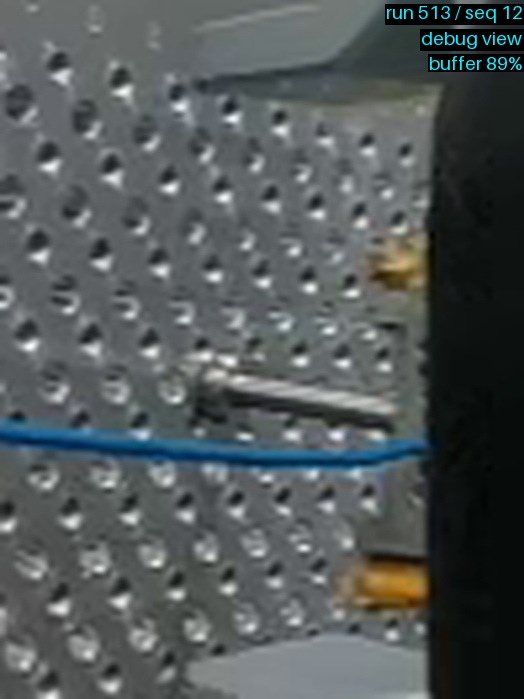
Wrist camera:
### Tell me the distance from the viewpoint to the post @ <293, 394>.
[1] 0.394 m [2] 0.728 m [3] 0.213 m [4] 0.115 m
1

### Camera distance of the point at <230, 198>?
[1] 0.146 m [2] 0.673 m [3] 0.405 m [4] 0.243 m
3

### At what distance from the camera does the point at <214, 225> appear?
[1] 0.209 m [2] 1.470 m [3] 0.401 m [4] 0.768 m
3

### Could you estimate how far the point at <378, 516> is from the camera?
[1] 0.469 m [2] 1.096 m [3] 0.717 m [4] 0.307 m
1

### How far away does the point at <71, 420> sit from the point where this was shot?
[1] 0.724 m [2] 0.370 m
2

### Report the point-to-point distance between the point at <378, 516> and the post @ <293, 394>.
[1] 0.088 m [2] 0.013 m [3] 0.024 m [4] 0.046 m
1

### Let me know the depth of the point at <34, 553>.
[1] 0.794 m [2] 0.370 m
2

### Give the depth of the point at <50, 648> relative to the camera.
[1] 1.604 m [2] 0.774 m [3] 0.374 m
3

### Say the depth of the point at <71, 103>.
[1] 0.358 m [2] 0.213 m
1

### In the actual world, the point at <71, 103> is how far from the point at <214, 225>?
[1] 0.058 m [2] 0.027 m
1

